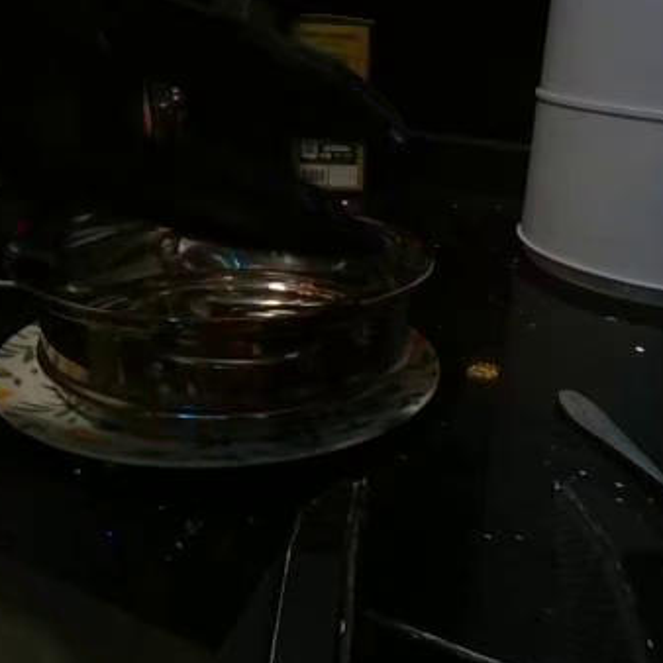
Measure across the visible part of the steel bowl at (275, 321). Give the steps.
Real size ≈ 14.3 cm
Endpoints: (42, 315), (409, 326)
Apparent size = √((409 - 42)² + (326 - 315)²) = 367 px
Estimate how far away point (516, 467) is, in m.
0.299
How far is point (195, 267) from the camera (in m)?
0.368
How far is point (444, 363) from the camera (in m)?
0.385
